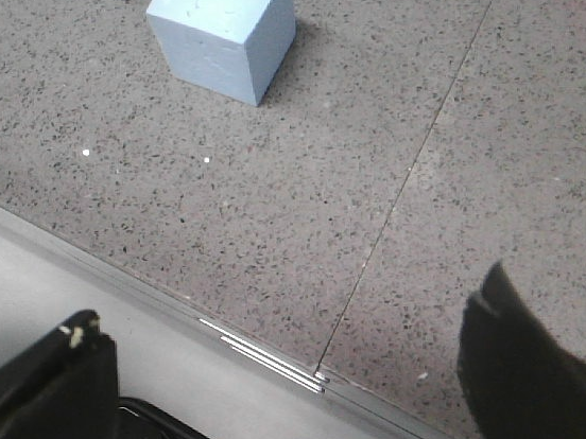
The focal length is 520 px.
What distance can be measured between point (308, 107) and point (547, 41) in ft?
0.501

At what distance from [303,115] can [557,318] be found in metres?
0.173

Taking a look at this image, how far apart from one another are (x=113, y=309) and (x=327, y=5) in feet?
3.267

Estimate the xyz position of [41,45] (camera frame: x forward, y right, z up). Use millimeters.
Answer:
(337, -165, 115)

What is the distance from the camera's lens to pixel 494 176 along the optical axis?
0.969 ft

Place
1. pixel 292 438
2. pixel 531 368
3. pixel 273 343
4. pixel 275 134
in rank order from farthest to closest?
1. pixel 292 438
2. pixel 275 134
3. pixel 273 343
4. pixel 531 368

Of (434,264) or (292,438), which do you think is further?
(292,438)

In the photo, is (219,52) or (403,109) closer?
(219,52)

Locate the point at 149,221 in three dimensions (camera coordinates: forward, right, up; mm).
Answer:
(292, -81, -1)

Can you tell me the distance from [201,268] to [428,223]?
12.5cm

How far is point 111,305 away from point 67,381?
115.4 centimetres

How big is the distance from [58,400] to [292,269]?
193 mm

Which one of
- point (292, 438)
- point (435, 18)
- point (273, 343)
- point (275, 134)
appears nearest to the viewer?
point (273, 343)

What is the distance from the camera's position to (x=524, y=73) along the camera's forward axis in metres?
0.319

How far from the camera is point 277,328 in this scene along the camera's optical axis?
0.269 metres

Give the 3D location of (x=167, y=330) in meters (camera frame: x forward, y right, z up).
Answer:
(1.154, -0.277, -0.244)

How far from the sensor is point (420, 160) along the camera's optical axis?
0.300 metres

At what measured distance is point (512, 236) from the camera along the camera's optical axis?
0.929ft

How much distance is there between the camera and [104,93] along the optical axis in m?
0.322

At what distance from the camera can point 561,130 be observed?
11.99 inches

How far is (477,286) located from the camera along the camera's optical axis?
10.80 inches

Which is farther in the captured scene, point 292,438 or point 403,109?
point 292,438

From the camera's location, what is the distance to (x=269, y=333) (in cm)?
26.8
